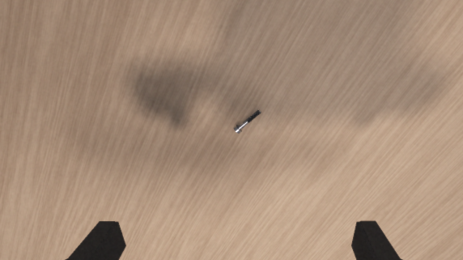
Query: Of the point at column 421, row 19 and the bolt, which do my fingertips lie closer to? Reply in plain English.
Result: Of the point at column 421, row 19 and the bolt, the one with less distance to the fingertips is the bolt.
